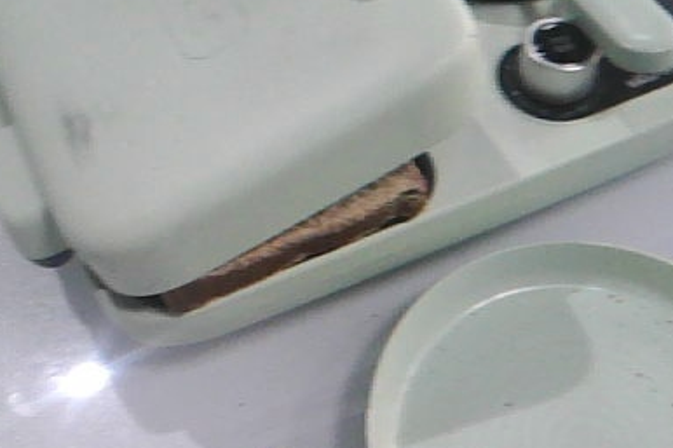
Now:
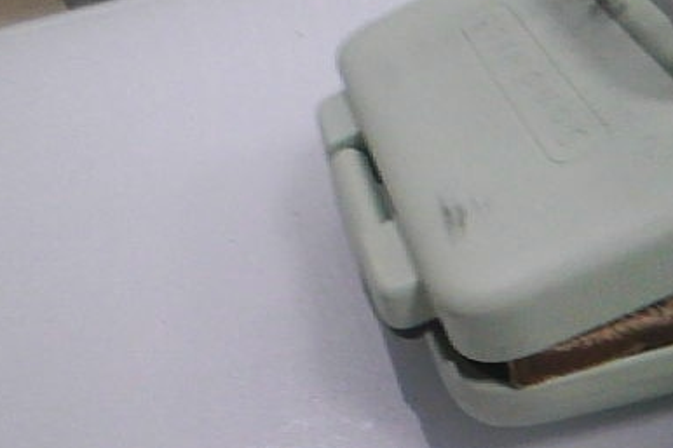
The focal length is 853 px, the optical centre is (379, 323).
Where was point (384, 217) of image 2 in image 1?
[2, 119]
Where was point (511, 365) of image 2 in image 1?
[166, 296]
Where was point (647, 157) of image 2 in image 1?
[287, 54]
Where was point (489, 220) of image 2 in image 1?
[118, 134]
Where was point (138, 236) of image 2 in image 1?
out of view
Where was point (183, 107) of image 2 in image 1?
out of view
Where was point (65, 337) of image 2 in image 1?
out of view
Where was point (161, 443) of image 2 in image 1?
out of view
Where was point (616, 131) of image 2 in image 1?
[254, 19]
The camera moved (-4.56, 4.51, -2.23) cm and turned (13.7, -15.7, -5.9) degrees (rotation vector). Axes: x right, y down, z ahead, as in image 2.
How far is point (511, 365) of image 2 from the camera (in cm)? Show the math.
In image 1: (166, 296)
Lens distortion: small
Without the rotation = (166, 296) rotated by (-13.7, 15.7, 5.9) degrees = (396, 491)
Disparity in y = 491 − 365 = 126 px
Pixels from centre = 491 − 323 = 168 px
Depth = (focal length × move down − pixels from centre × move ahead) / disparity = (853 × 4.51 − 168 × (-2.23)) / 126 = (3847.03 − (-374.64)) / 126 = 4221.67 / 126 = 33.5 cm
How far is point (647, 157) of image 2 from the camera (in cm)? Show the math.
In image 1: (287, 54)
Lens distortion: small
Without the rotation = (287, 54) rotated by (-13.7, 15.7, 5.9) degrees = (539, 270)
Disparity in y = 270 − 157 = 113 px
Pixels from centre = 270 − 323 = -53 px
Depth = (focal length × move down − pixels from centre × move ahead) / disparity = (853 × 4.51 − (-53) × (-2.23)) / 113 = (3847.03 − 118.19) / 113 = 3728.84 / 113 = 33.0 cm
